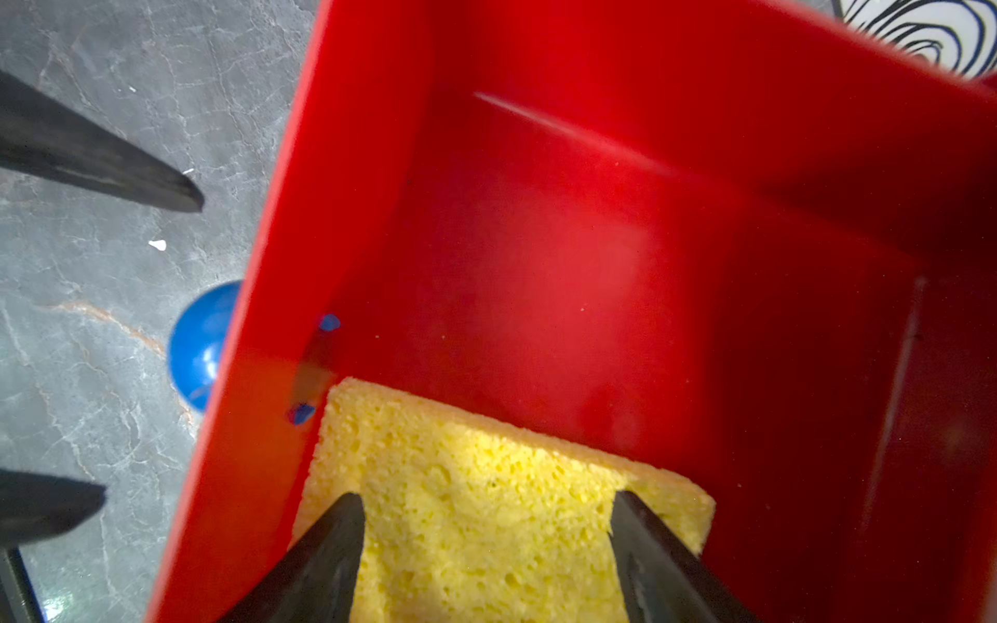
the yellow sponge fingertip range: 1 cm.
